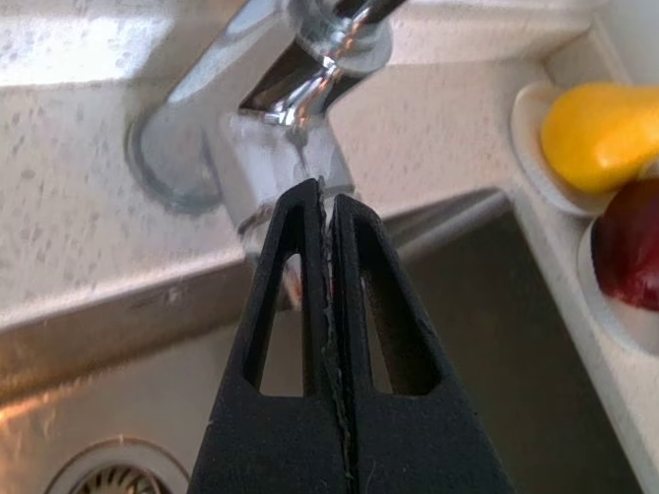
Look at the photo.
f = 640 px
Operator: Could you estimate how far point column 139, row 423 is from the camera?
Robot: 44.4 centimetres
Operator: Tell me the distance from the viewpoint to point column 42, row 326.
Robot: 23.9 centimetres
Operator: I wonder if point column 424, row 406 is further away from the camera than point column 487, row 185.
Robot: no
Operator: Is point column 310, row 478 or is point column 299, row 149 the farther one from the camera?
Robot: point column 299, row 149
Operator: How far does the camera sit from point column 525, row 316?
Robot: 46.4 centimetres
